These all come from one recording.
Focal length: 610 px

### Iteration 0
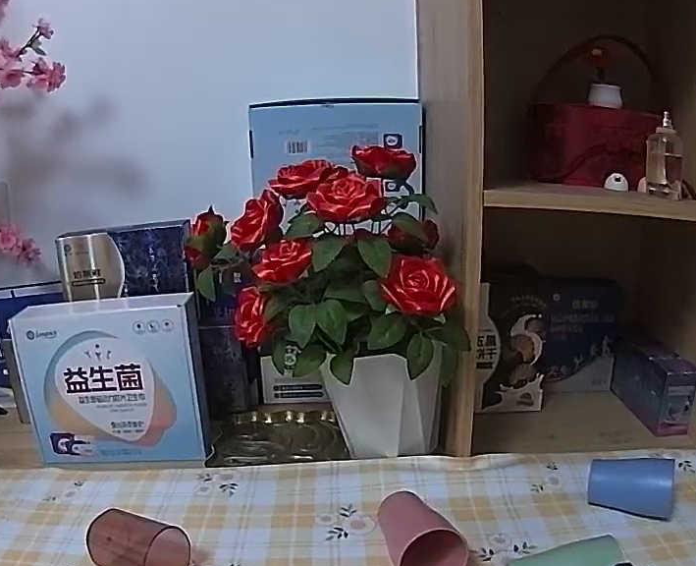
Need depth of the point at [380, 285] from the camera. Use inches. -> 25.2
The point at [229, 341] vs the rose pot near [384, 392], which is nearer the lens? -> rose pot near [384, 392]
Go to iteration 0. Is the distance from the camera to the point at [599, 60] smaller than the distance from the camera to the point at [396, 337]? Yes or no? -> No

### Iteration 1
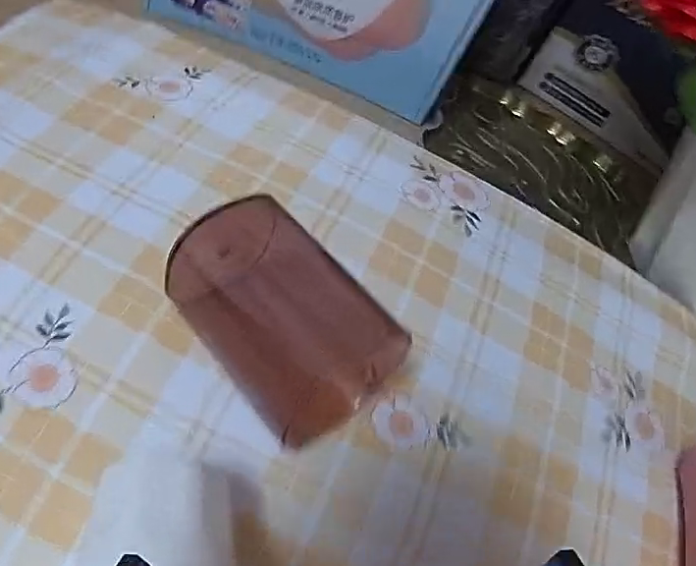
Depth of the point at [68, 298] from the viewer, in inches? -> 10.4
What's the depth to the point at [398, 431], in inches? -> 11.1

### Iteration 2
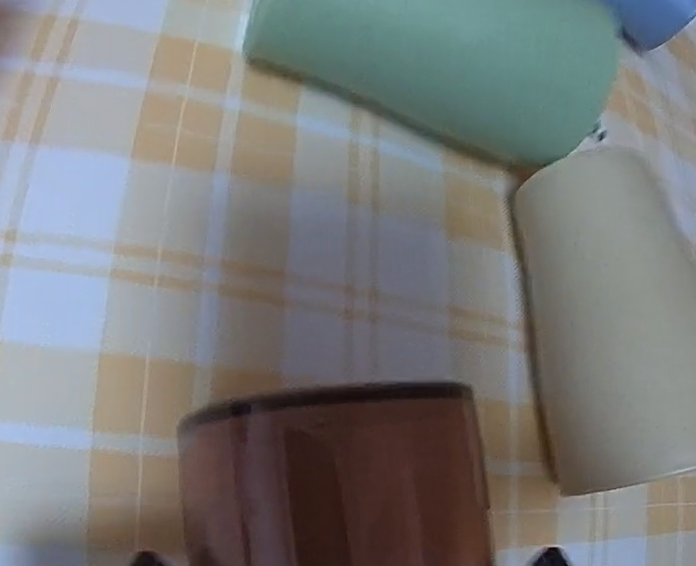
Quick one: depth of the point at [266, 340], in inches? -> 6.4
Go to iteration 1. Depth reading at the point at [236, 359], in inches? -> 9.1

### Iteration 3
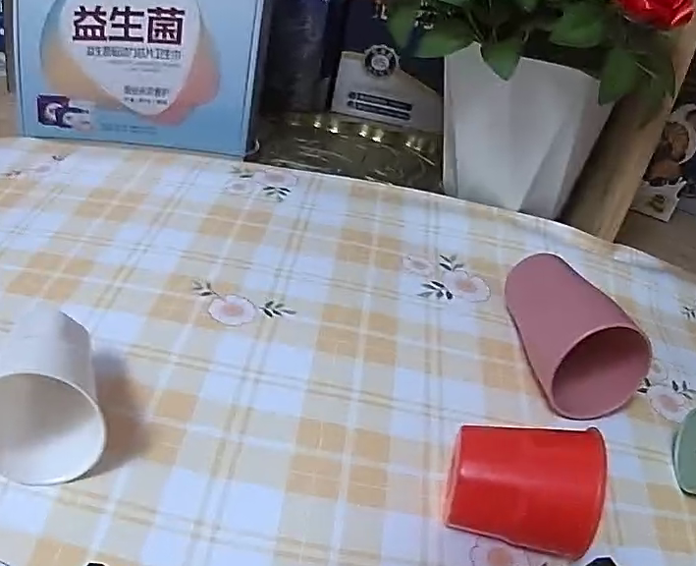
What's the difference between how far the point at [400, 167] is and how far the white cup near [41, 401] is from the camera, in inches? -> 16.5
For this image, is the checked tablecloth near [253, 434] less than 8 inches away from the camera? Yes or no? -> No
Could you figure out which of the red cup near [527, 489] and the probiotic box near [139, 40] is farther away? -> probiotic box
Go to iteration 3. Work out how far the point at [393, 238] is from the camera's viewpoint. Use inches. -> 19.1
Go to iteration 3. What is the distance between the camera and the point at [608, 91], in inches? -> 15.9
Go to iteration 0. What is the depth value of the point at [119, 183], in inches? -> 40.5
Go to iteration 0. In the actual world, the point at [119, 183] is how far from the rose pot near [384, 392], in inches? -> 24.9
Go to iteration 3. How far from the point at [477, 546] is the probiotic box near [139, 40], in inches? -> 21.5
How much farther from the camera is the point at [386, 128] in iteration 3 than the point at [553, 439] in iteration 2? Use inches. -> 21.9
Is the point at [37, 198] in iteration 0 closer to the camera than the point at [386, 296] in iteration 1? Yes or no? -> No
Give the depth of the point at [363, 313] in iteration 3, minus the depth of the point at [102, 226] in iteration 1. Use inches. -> 4.0
